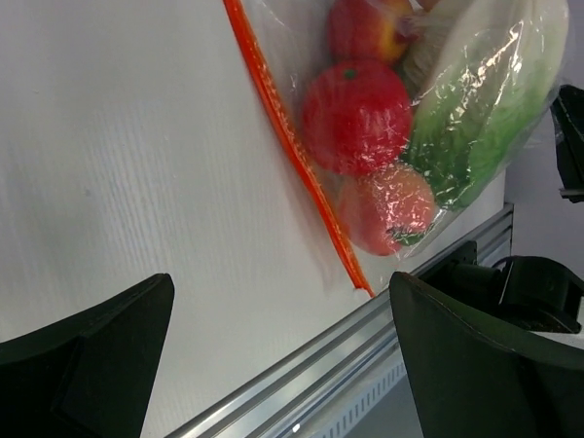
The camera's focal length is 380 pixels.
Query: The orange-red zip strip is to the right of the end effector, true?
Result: No
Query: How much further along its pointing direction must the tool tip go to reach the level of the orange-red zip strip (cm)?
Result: I'd say 17.0 centimetres.
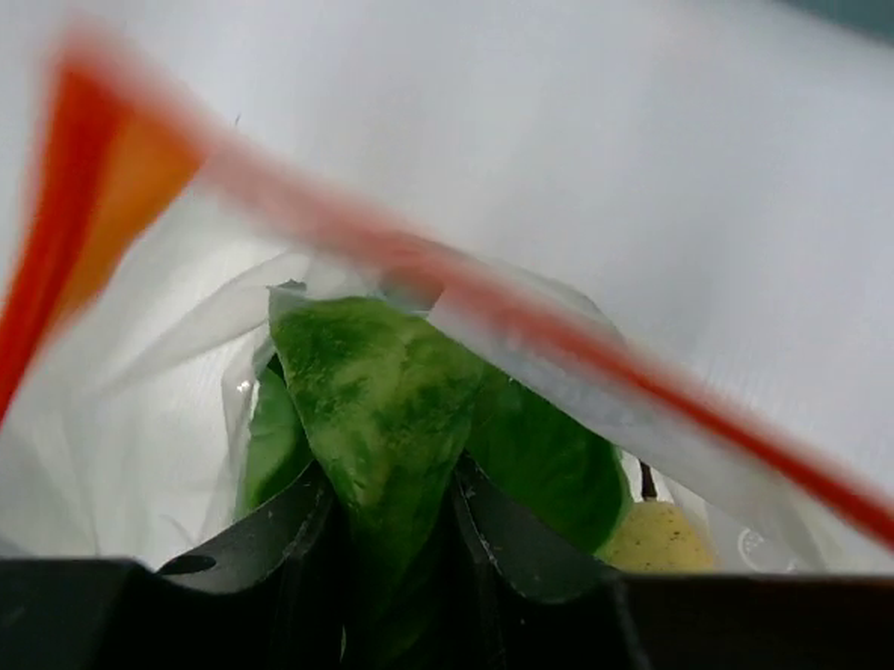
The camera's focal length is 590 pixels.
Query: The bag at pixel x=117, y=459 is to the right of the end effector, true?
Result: No
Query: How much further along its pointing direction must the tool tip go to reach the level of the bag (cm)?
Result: I'd say 9.0 centimetres.
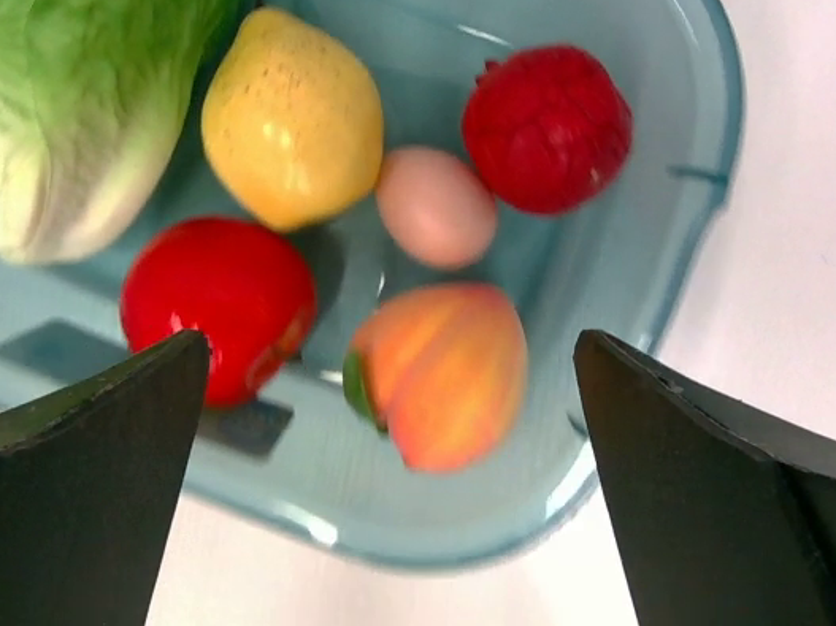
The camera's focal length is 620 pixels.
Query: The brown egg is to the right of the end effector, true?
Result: Yes
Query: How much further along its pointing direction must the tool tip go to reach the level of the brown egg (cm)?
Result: I'd say 9.8 centimetres.
